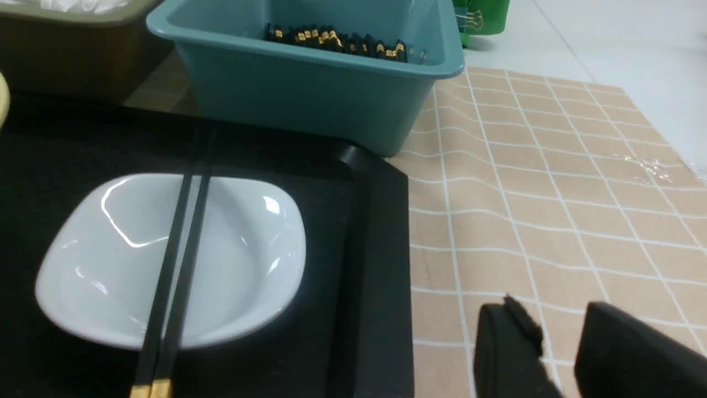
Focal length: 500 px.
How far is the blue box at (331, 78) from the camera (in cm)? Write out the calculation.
Real span ≈ 19.0 cm
Edges: (189, 78), (446, 78)
Span in the image = 446 − 189 = 257 px
Depth = focal length × real span ÷ span in the image = 500 × 19.0 ÷ 257 = 37.0 cm
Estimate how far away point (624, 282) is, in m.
0.340
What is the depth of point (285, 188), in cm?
36.8
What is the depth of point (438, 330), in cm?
28.6
